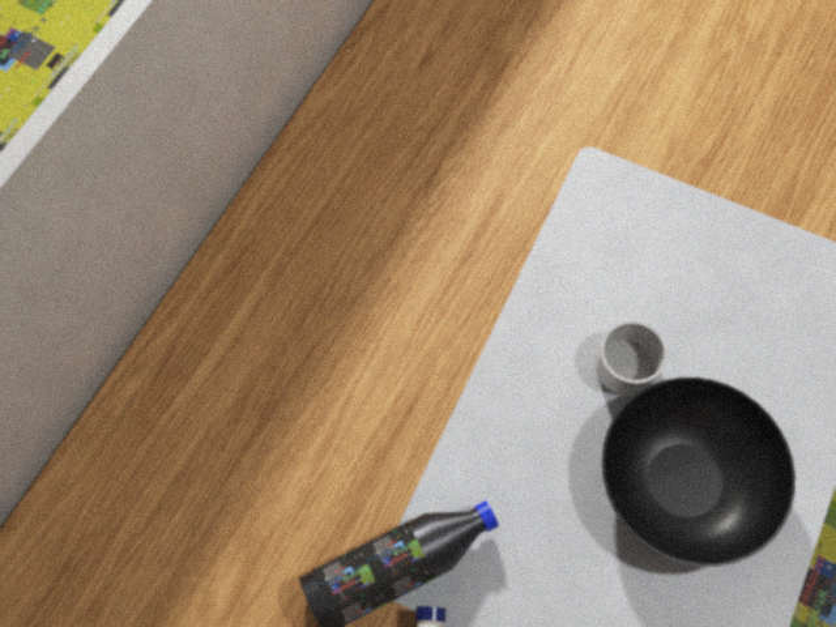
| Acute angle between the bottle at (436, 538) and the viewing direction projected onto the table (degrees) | 67 |
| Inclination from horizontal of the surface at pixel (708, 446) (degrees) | 10 |
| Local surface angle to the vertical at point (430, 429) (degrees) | 90 |
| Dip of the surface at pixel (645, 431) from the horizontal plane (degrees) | 35 |
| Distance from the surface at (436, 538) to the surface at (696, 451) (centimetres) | 30 |
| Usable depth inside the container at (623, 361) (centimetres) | 5 |
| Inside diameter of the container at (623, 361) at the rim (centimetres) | 6 |
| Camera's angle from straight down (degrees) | 22 |
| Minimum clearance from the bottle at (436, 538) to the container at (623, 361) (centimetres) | 19 |
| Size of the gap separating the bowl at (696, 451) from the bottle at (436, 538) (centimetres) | 11 |
